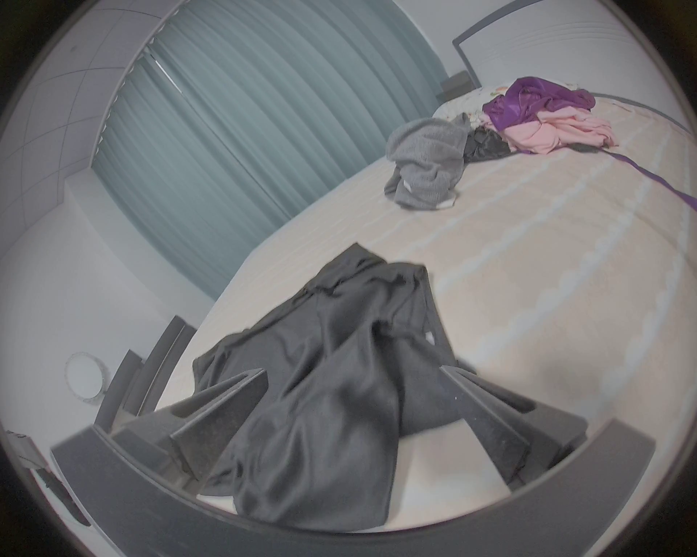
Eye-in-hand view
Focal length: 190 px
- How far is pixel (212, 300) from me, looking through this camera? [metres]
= 2.15
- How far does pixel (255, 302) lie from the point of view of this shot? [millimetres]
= 448
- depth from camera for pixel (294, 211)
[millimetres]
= 1503
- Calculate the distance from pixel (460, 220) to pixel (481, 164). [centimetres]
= 19
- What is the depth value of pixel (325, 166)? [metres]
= 1.29
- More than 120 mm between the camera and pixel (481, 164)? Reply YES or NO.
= YES.
